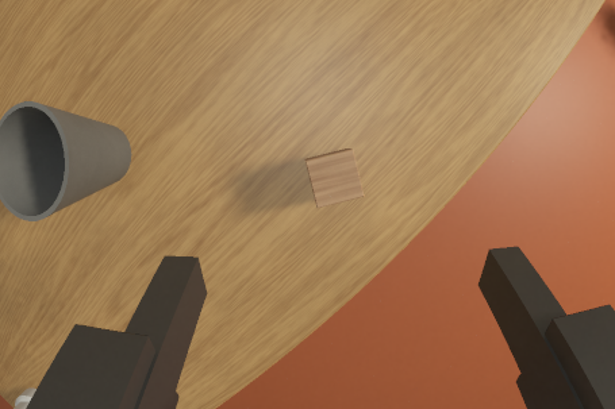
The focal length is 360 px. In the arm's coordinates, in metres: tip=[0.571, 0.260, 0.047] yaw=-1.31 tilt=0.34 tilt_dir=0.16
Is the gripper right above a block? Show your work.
Block: pixel (334, 177)
Where the gripper would land: (321, 201)
Gap right in the image ≈ 0.006 m
Gap up in the image ≈ 0.020 m
Image right, in the arm's axes = (cos(yaw), sin(yaw)) = (cos(-1.31), sin(-1.31)) = (0.258, -0.966)
Image up, in the arm's axes = (-sin(yaw), cos(yaw)) = (0.966, 0.258)
Move = gap right × image right + gap up × image up = 0.006 × (0.258, -0.966) + 0.020 × (0.966, 0.258) = (0.021, -0.001) m
Goal = tip + move = (0.571, 0.260) + (0.021, -0.001) = (0.592, 0.259) m
Distance to move = √(0.021² + (-0.001)²) = 0.021 m
Lined up (within 0.02 m)? 0.021 ≥ 0.02, so no
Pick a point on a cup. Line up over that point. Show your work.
Cup: pixel (41, 158)
Where the gripper would land: (321, 201)
Gap right in the image ≈ -0.194 m
Gap up in the image ≈ 0.039 m
Image right, in the arm's axes = (cos(yaw), sin(yaw)) = (cos(-1.31), sin(-1.31)) = (0.258, -0.966)
Image up, in the arm's axes = (-sin(yaw), cos(yaw)) = (0.966, 0.258)
Move = gap right × image right + gap up × image up = -0.194 × (0.258, -0.966) + 0.039 × (0.966, 0.258) = (-0.012, 0.197) m
Goal = tip + move = (0.571, 0.260) + (-0.012, 0.197) = (0.559, 0.457) m
Distance to move = √((-0.012)² + 0.197²) = 0.197 m
Already lined up (within 0.02 m)? 0.197 ≥ 0.02, so no
